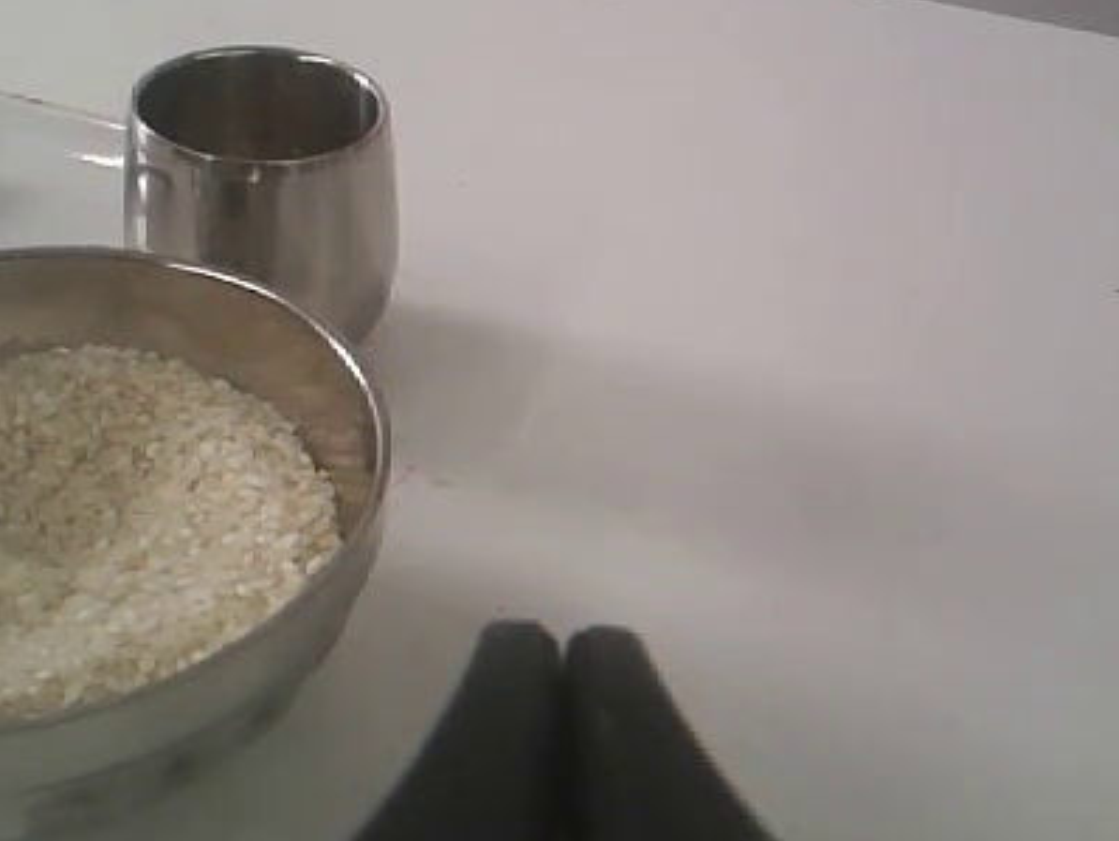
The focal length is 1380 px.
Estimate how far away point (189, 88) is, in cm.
38.5
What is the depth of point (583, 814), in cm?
8.9
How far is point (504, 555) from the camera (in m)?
0.368
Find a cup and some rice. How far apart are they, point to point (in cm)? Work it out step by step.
Cup: at (257, 170), depth ~ 35.6 cm
Rice: at (12, 541), depth ~ 29.3 cm
Gap in the image plane ~ 9.4 cm
Depth gap = 35.6 - 29.3 = 6.3 cm
Straight-line distance = sqrt(gap in the image plane**2 + depth gap**2) = sqrt(9.4**2 + 6.3**2) = 11.3 cm
